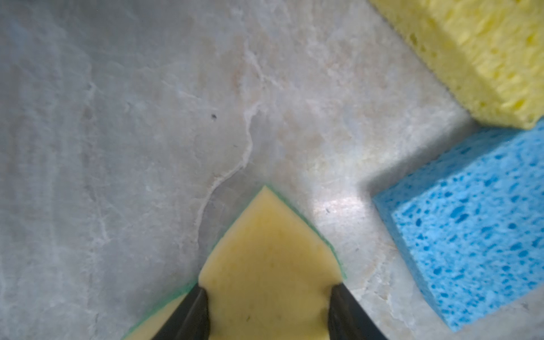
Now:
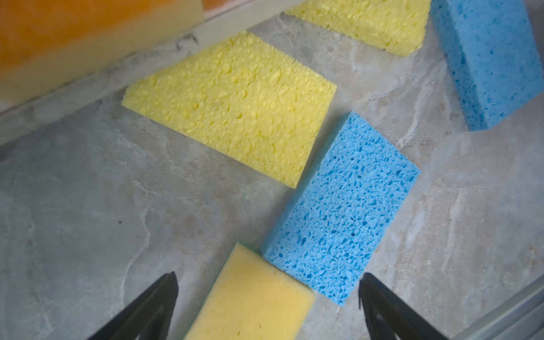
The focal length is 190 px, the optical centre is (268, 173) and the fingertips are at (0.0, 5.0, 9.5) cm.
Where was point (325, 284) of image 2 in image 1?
[450, 292]
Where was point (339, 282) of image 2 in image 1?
[469, 300]
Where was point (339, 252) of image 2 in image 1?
[498, 260]
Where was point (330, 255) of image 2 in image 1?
[483, 259]
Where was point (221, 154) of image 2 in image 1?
[397, 38]
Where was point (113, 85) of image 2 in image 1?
out of view
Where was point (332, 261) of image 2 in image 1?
[480, 267]
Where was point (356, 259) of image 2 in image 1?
[516, 280]
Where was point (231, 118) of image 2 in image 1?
out of view
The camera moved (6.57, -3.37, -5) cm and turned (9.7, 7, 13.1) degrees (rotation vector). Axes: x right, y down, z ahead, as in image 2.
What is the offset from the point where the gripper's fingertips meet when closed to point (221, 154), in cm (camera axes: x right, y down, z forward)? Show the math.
Same point in image 1: (397, 38)
Lens distortion: small
Without the rotation = (397, 38) rotated by (-9.7, -7, -13.1) degrees = (330, 69)
Disparity in x = 330 − 221 = 109 px
Pixels from centre = 330 − 268 = 62 px
Depth = (focal length × move right − pixels from centre × move ahead) ÷ disparity = (190 × 6.57 − 62 × (-5)) ÷ 109 = (1248.3 − (-310)) ÷ 109 = 1558.3 ÷ 109 = 14.3 cm
Right of the camera = (x − centre x) × depth ÷ focal length = (221 − 268) × 14.3 ÷ 190 = -3.5 cm
Down from the camera = (y − centre y) × depth ÷ focal length = (154 − 173) × 14.3 ÷ 190 = -1.4 cm
Offset = (right, down, depth) − fingertips = (-3.5, -1.4, 14.3) − (0.0, 5.0, 9.5) = (-3.5, -6.4, 4.8) cm
Between the fingers? no
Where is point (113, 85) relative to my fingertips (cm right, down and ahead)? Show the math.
Same point in image 1: out of view, so can't triangulate
Estimated depth ≈ 7.8 cm
Right of the camera ≈ -6.3 cm
Down from the camera ≈ -3.4 cm
Offset = (right, down, depth) − fingertips = (-6.3, -3.4, 7.8) − (0.0, 5.0, 9.5) = (-6.3, -8.4, -1.7) cm
Between the fingers? no
